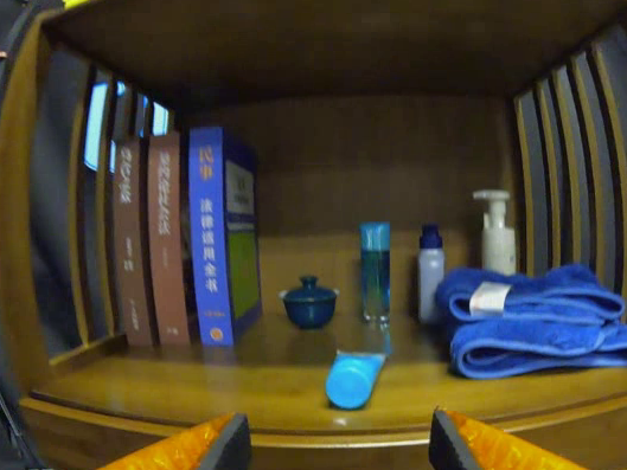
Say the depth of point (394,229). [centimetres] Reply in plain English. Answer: It's 55.0 cm away.
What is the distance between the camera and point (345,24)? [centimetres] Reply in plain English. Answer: Point (345,24) sits about 33.4 cm away.
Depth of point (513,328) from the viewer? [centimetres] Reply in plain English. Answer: That's 25.8 cm.
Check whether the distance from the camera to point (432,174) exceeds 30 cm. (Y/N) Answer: Y.
